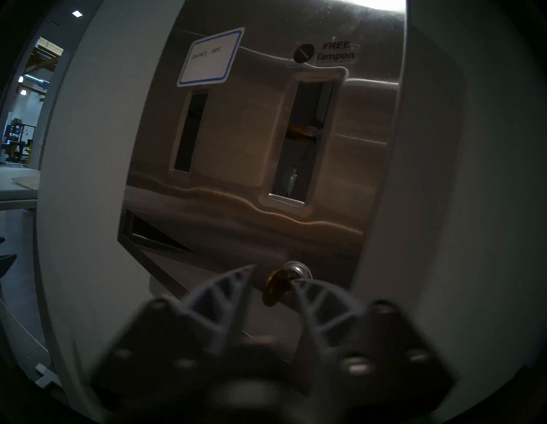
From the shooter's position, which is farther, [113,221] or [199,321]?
[113,221]

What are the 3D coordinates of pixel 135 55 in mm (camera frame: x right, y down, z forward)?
(-210, -241, 272)

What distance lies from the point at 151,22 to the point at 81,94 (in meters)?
0.164

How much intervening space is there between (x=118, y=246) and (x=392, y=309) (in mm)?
411

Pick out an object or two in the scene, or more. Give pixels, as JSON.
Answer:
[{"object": "brass key", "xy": [271, 288]}]

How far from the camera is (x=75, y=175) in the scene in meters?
0.339

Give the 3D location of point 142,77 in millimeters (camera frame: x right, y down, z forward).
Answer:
(-193, -201, 277)

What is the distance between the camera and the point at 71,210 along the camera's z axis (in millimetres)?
345

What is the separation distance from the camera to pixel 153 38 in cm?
27.1

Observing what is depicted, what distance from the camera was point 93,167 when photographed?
32.7 centimetres

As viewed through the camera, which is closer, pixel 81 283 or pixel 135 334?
pixel 135 334

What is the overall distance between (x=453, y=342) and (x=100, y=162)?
0.707 meters

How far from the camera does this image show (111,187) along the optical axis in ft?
1.093

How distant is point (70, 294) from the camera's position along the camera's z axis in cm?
35.5

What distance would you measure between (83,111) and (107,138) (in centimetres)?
6.2

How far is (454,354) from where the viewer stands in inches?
11.33

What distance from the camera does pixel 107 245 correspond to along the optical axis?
0.341 m

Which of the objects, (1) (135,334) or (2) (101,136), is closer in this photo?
(1) (135,334)
